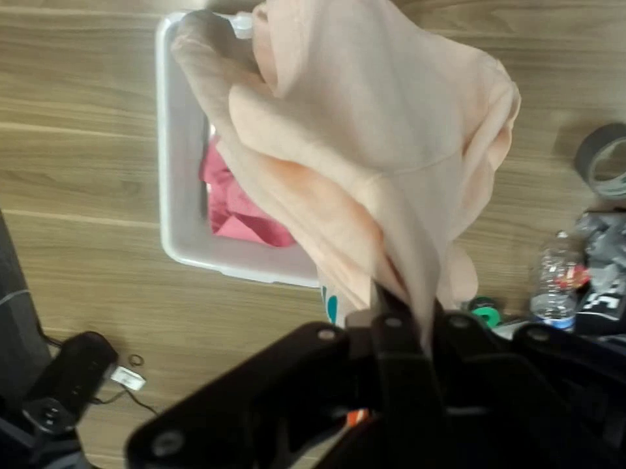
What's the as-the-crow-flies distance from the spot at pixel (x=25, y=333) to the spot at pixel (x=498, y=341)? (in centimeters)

about 248.8 centimeters

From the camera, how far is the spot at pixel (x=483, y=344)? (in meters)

about 0.117 meters

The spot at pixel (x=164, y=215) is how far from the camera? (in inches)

about 27.6 inches

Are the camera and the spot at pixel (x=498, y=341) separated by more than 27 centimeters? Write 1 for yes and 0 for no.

0

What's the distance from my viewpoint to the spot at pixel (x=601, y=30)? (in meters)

about 0.587 meters

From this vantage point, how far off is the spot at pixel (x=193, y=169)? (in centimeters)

about 74.5 centimeters

